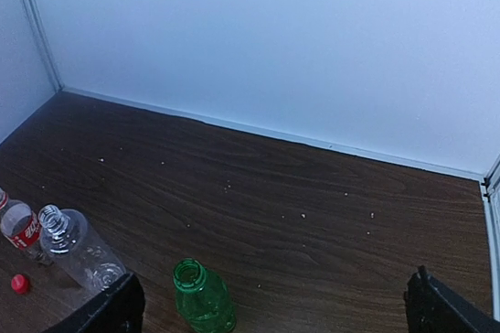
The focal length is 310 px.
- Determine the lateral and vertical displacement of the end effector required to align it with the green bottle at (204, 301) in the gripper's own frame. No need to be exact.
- left by 6 centimeters, down by 16 centimeters
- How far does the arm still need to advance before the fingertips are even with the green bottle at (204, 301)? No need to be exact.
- 11 centimeters
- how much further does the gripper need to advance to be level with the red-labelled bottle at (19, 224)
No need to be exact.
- 18 centimeters
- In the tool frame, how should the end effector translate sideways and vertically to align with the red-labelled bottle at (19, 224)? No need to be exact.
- left by 35 centimeters, down by 16 centimeters
